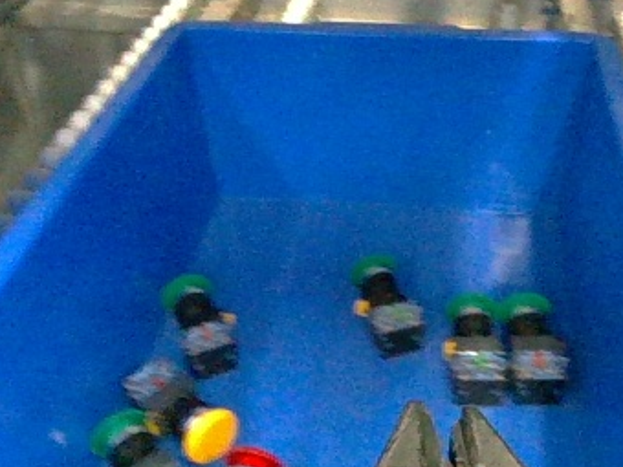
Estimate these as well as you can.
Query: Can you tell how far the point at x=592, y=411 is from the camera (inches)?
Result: 17.5 in
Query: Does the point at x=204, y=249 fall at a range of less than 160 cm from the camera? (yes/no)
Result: yes
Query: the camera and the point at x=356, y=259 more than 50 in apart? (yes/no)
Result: no
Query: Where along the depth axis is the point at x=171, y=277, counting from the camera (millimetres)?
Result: 591 mm
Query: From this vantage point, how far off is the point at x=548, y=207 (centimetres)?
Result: 64.8 cm
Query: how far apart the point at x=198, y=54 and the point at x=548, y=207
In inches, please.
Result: 13.3 in
